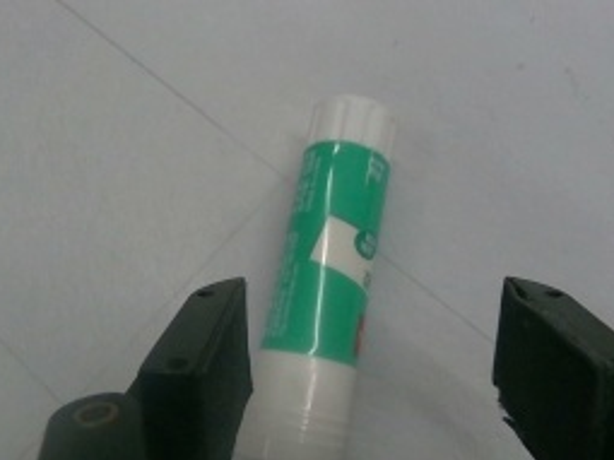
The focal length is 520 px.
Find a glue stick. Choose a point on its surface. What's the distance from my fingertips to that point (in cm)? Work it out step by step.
Where the fingertips would meet: at (367, 328), depth ≈ 11.2 cm
Glue stick: at (294, 432), depth ≈ 11.8 cm
Forward = object depth - fingertip depth = 11.8 - 11.2 = 0.6 cm
Right of the fingertips ≈ -1.6 cm
Down from the fingertips ≈ 2.4 cm
Distance = √(forward² + right² + down²) = √(0.6² + (-1.6)² + 2.4²) = 2.9 cm
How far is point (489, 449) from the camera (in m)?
0.140
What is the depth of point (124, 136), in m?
0.166
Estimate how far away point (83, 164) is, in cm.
16.4
